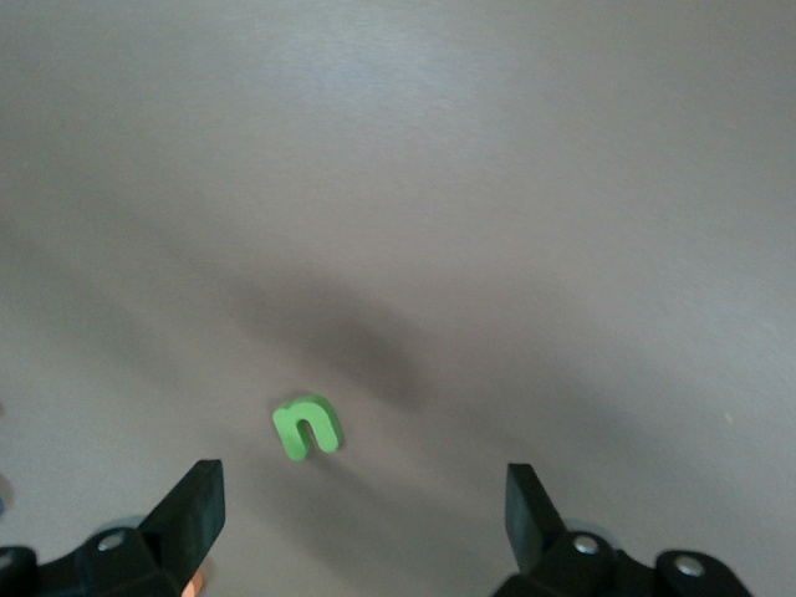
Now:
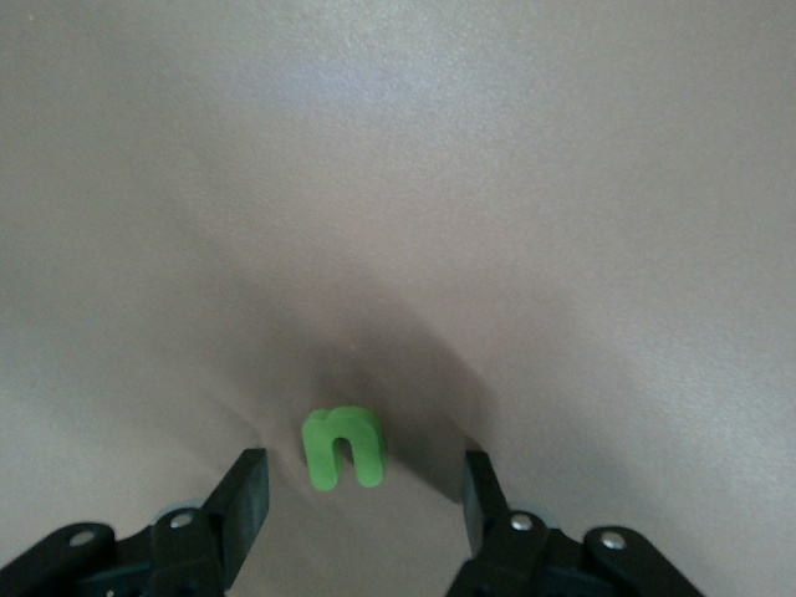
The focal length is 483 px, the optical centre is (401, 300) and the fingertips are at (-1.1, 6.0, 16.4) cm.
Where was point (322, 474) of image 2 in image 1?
[294, 448]
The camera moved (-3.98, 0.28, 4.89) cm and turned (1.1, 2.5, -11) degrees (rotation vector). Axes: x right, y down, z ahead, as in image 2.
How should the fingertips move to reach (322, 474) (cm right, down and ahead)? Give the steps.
Match in image 1: (294, 448)
Lens distortion: small
With the camera's turn undone = (294, 448) rotated by (-1.1, -2.5, 11) degrees = (243, 434)
Disparity in x = 243 − 322 = -79 px
Pixels from centre = 243 − 401 = -158 px
Depth = (focal length × move right − pixels from centre × move ahead) / disparity = (483 × (-3.98) − (-158) × 4.89) / (-79) = (-1922.34 − (-772.62)) / (-79) = -1149.72 / (-79) = 14.6 cm
Right of the camera = (x − centre x) × depth / focal length = (322 − 401) × 14.6 / 483 = -2.4 cm
Down from the camera = (y − centre y) × depth / focal length = (474 − 300) × 14.6 / 483 = 5.3 cm
From the fingertips = (right, down, depth) − fingertips = (-2.4, 5.3, 14.6) − (-1.1, 6.0, 16.4) = (-1.3, -0.7, -1.8) cm
Would the fingertips close on that exact spot? yes
